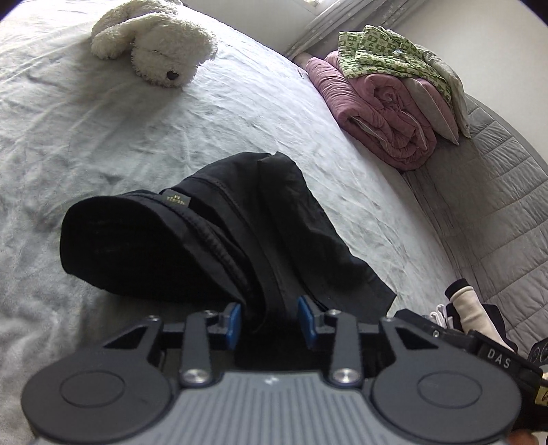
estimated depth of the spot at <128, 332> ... 8.0 centimetres
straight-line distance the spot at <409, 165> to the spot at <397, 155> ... 11.4 centimetres
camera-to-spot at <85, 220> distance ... 11.4 centimetres
